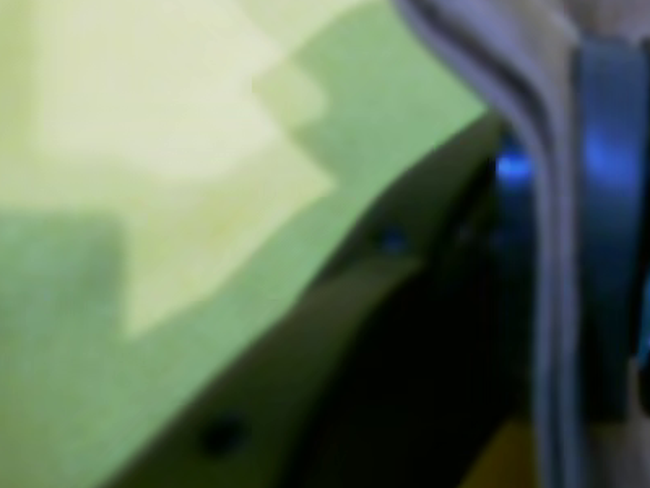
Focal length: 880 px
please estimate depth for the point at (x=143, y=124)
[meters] 0.116 m
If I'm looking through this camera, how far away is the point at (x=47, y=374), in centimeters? 11.6 cm
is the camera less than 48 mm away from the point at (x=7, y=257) No
